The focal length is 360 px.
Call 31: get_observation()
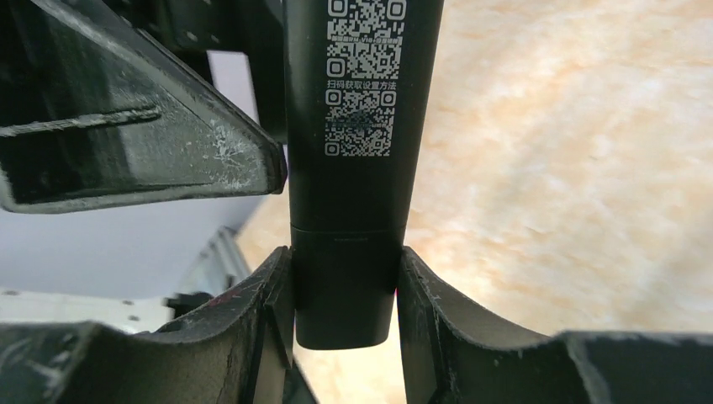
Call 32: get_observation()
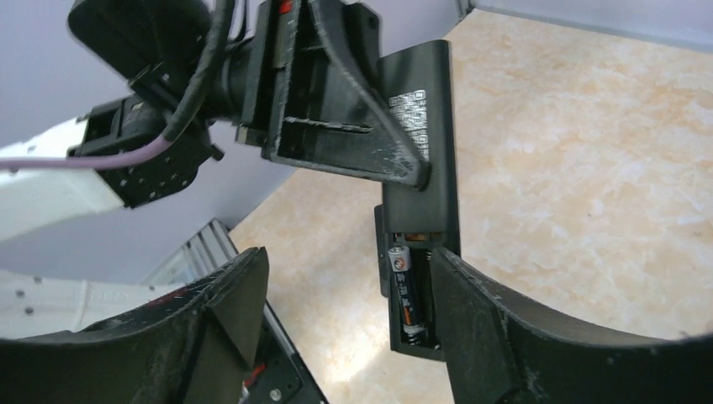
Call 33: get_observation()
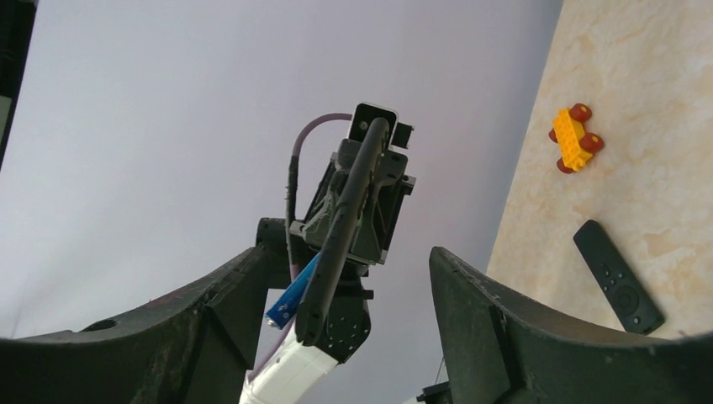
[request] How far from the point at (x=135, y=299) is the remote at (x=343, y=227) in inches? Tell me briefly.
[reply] approx 27.3 in
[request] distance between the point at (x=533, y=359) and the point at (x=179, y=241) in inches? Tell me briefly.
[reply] Straight line: 29.1 in.
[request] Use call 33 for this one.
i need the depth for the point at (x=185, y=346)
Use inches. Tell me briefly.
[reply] Estimated at 3.0 in.
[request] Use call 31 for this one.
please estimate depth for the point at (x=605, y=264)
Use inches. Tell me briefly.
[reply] Its depth is about 12.2 in.
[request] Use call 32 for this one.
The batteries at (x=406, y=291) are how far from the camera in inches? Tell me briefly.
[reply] It's 6.7 in away.
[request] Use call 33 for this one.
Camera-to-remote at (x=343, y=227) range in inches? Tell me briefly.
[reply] About 7.0 in from the camera.
